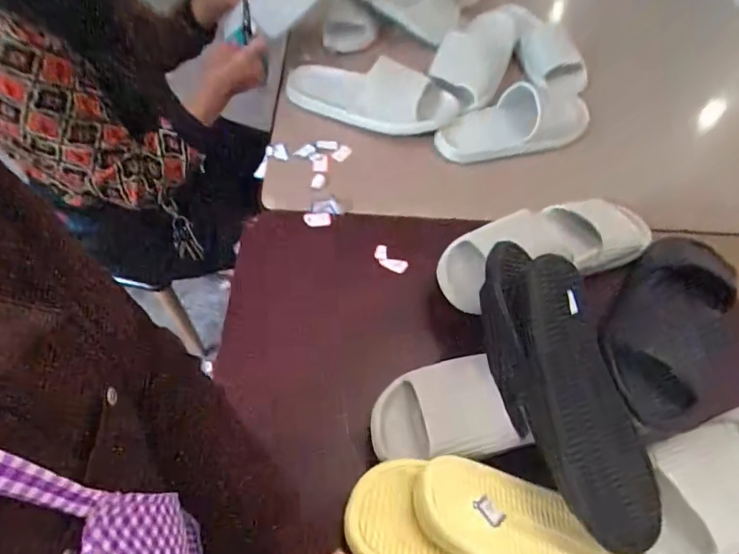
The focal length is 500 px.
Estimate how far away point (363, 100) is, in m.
0.762
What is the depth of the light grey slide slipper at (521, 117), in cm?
81.6
